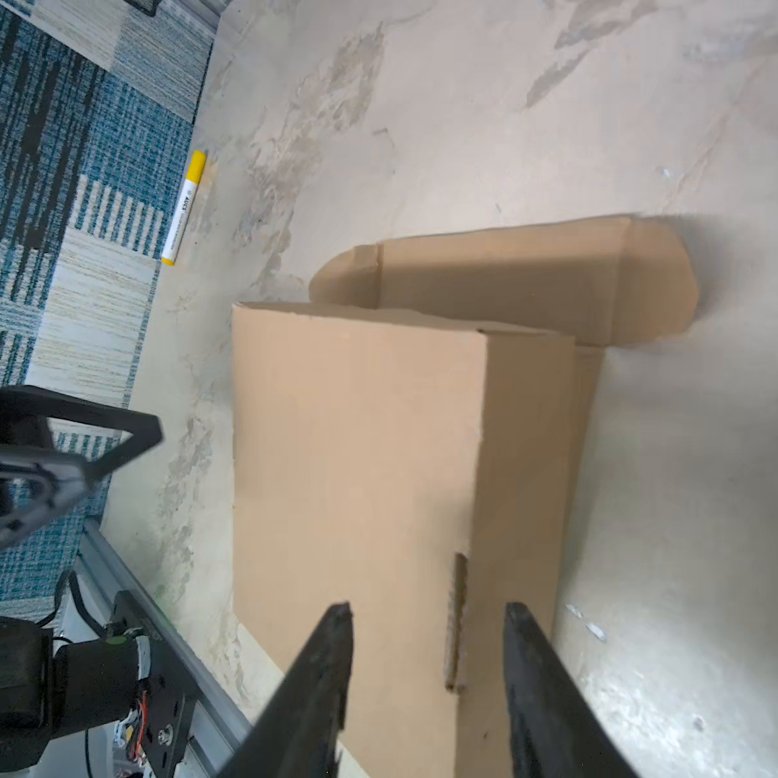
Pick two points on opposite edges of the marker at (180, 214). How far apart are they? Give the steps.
True span ≈ 14.0 cm
Endpoints: (165, 263), (200, 151)
Span in pixels = √((200 − 165)² + (263 − 151)²) = 117 px
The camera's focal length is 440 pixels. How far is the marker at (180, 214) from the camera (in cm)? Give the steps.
Distance = focal length × true span / span in pixels = 440 × 14.0 / 117 = 52.6 cm
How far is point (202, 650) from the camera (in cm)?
34.6
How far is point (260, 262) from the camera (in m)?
0.399
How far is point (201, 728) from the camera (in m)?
0.324
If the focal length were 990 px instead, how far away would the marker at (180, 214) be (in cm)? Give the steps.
Distance = focal length × true span / span in pixels = 990 × 14.0 / 117 = 118.5 cm
